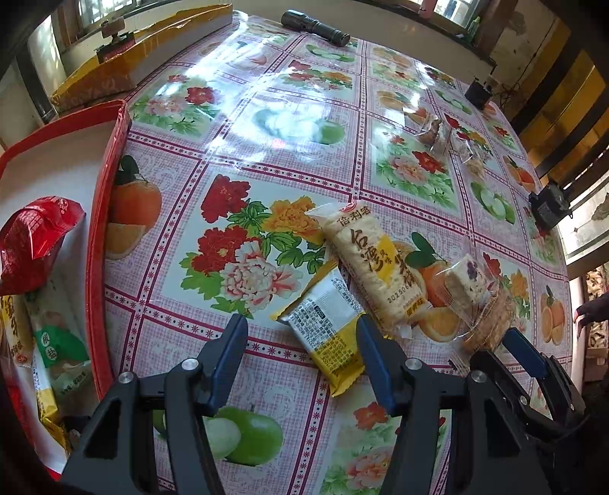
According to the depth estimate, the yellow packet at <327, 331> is 12.1 cm from the camera.
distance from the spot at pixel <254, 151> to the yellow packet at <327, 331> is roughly 14.5 cm
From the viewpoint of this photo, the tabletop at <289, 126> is 19.0 cm away.
